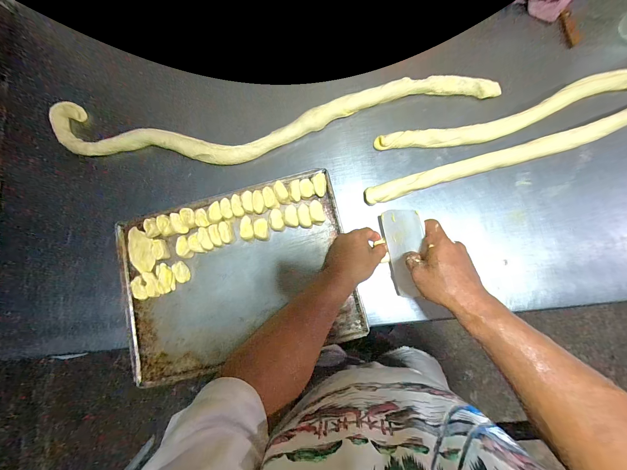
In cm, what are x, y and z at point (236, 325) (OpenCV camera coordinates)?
(-15.0, 17.6, 51.5)

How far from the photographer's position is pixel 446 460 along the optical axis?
0.217m

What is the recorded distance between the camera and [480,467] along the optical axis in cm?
20.6

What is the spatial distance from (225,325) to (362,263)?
0.300m

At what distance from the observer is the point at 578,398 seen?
25.6 cm

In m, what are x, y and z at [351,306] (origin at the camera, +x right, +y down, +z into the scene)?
(0.071, 0.133, 0.494)

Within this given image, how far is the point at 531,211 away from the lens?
504mm

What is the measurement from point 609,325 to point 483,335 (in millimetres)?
1387

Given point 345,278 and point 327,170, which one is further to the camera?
point 327,170

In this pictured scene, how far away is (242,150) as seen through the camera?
0.538m

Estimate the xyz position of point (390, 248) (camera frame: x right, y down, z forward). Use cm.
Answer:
(13.9, 2.5, 48.2)

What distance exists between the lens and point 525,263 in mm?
493

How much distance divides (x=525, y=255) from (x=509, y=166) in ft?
0.562

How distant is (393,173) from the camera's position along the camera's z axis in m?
0.541

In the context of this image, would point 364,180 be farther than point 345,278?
Yes

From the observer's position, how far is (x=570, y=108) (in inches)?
20.42

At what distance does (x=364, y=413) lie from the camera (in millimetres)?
263

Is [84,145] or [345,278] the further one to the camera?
[84,145]

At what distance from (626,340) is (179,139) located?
1.818 metres

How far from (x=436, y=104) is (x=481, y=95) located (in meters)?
0.081

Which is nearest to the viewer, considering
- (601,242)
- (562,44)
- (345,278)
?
(345,278)

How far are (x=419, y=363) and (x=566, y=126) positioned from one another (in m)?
0.598

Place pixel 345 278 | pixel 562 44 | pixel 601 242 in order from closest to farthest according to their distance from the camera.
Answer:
1. pixel 345 278
2. pixel 601 242
3. pixel 562 44
